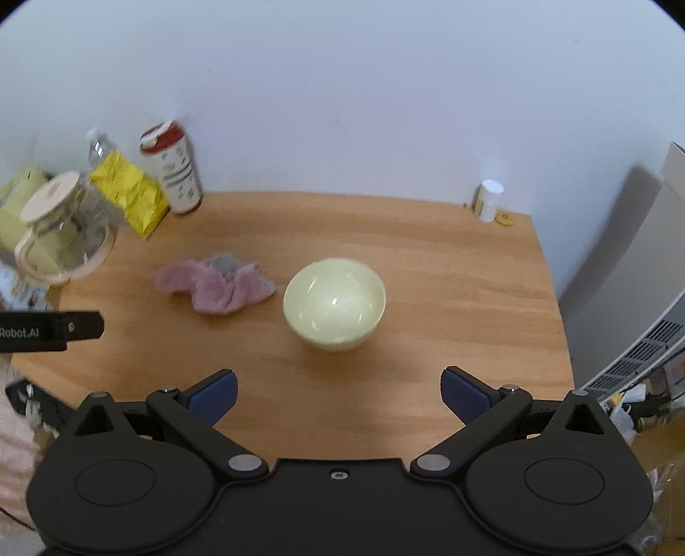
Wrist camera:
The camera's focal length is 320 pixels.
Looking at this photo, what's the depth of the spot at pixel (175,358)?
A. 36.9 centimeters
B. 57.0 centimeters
A
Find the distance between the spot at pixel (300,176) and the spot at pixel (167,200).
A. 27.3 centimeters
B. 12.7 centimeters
A
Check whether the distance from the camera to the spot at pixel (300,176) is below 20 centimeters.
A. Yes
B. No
B
